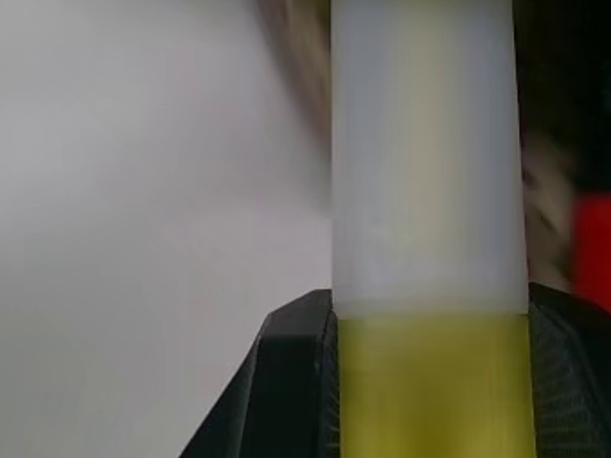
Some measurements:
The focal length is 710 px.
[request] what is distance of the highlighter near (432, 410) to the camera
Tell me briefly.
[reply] Roughly 0.084 m from the viewpoint.
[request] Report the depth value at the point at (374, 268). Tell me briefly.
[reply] That's 0.088 m.
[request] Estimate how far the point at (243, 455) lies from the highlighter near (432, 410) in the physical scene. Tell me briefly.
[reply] About 0.029 m, straight-line.
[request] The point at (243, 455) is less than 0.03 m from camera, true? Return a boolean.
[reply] False
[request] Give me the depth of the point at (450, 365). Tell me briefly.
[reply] Somewhere near 0.085 m.
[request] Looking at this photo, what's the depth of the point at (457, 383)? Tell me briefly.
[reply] About 0.084 m from the camera.
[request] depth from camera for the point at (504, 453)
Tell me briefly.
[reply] The camera is 0.084 m from the point at (504, 453).
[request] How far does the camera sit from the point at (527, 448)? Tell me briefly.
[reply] The camera is 0.084 m from the point at (527, 448).
